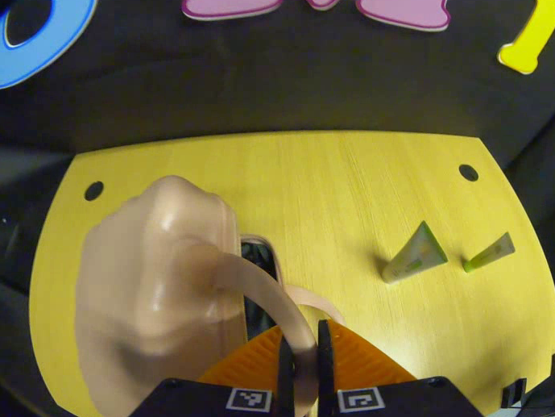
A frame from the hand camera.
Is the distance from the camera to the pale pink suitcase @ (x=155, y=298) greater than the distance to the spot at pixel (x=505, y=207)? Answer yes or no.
No
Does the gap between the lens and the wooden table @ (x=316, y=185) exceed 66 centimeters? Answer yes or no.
No
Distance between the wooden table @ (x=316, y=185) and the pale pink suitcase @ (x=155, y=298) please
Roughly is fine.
~36 centimeters
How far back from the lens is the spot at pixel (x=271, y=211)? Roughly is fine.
~42 centimeters
